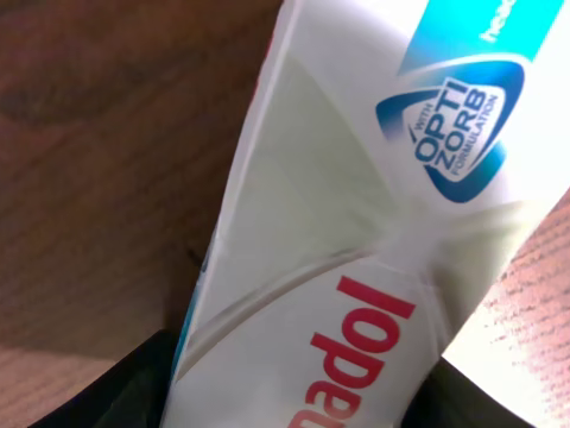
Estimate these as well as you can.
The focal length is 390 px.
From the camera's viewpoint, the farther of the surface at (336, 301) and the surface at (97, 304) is the surface at (97, 304).
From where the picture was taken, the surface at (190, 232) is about 8.5 centimetres away.
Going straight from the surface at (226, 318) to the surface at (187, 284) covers 2.1 centimetres.
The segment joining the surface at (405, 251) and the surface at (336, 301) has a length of 1.5 centimetres.
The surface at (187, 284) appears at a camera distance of 8.9 centimetres.
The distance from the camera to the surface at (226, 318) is 7.2 centimetres.
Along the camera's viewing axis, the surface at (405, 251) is 6.4 centimetres out.
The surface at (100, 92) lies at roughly 7.4 centimetres from the camera.
